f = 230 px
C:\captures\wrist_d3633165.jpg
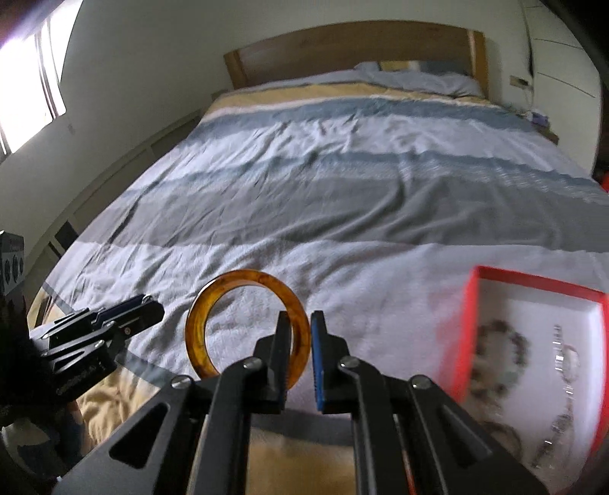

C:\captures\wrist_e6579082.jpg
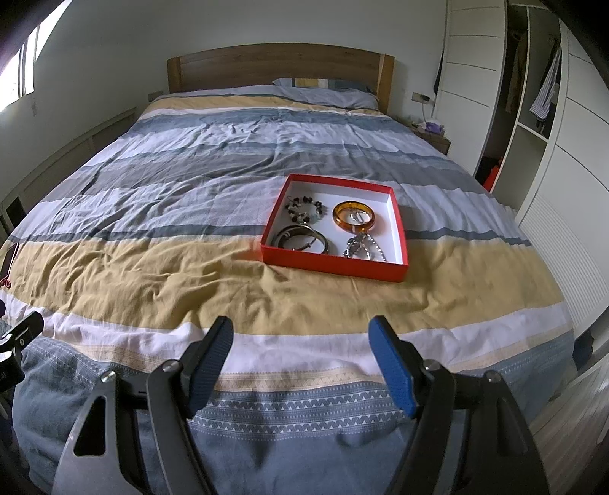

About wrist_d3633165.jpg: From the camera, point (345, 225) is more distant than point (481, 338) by 0.132 metres.
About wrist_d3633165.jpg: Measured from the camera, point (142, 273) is 0.305 metres away.
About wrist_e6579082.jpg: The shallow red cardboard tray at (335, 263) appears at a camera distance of 0.306 metres.
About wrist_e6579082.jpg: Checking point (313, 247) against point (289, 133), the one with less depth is point (313, 247).
